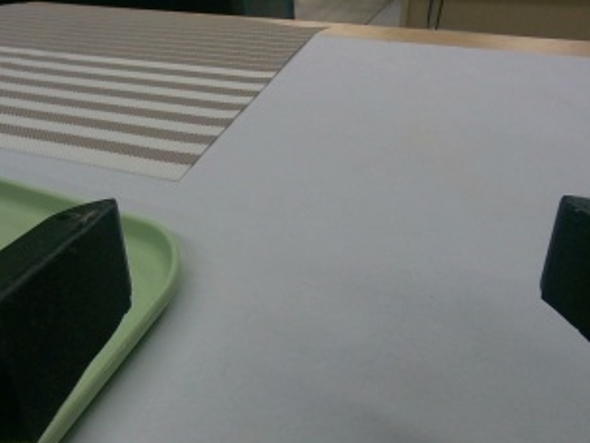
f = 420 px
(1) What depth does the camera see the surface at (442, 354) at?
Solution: Estimated at 15.1 centimetres.
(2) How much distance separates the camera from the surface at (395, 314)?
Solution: It's roughly 16.5 centimetres from the lens.
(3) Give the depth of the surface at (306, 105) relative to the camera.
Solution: Its depth is about 30.1 centimetres.
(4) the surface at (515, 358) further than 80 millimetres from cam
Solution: Yes
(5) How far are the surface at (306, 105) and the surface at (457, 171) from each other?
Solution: Around 12.1 centimetres, point to point.
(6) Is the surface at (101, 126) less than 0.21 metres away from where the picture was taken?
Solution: No
